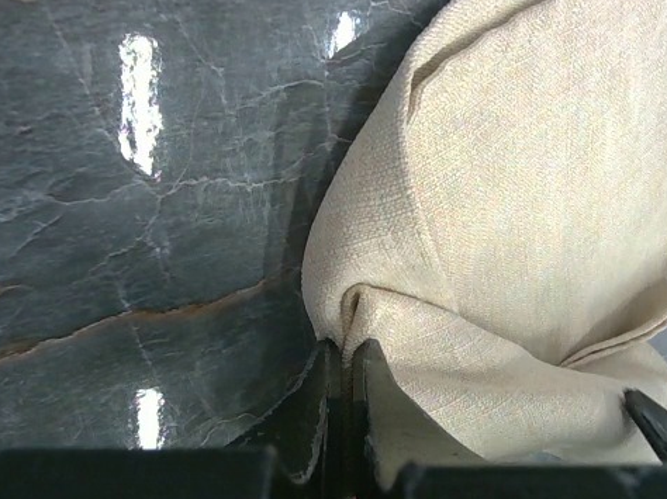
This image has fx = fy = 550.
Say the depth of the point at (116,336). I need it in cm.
Maybe 11.5 centimetres.
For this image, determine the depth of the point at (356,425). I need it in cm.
8.8 centimetres.
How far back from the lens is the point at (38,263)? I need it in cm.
Estimated at 10.1 centimetres.
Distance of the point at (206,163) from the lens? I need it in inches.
Looks like 4.4 inches.
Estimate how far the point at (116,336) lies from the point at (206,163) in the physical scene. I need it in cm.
Around 4.1 centimetres, point to point.
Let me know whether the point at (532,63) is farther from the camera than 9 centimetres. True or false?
true
